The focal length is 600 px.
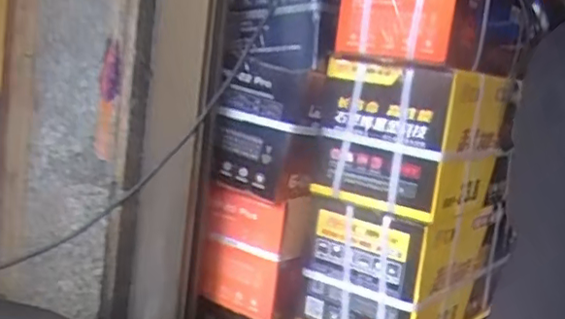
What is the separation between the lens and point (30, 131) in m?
0.932

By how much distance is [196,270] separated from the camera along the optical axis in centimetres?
96.4

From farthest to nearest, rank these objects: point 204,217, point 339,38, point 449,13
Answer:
point 204,217
point 339,38
point 449,13

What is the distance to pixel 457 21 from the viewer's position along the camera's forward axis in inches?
30.75

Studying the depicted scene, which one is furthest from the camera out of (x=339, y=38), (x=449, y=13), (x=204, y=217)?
(x=204, y=217)

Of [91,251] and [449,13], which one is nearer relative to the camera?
[449,13]

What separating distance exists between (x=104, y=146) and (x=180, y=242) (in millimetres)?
186

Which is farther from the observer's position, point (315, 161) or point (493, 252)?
point (493, 252)

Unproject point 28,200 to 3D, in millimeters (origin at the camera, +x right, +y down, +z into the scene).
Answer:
(-405, 66, 964)

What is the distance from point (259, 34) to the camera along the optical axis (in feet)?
2.912

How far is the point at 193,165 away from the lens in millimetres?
867

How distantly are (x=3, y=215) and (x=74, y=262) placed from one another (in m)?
0.165

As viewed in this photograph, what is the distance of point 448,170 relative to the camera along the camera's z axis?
814 mm

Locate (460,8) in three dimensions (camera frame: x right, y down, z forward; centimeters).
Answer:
(23.0, -19.5, 78.1)

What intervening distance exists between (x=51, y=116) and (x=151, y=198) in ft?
0.736

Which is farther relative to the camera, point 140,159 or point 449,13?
point 140,159

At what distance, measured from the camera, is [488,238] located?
1.010m

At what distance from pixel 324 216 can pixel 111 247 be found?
0.319 m

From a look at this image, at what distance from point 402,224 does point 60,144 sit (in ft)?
1.702

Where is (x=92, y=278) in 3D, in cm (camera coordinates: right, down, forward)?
(-28.3, 17.7, 90.2)

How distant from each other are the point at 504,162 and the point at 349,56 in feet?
1.110

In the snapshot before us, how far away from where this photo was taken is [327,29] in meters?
0.881

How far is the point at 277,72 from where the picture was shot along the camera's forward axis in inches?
34.27
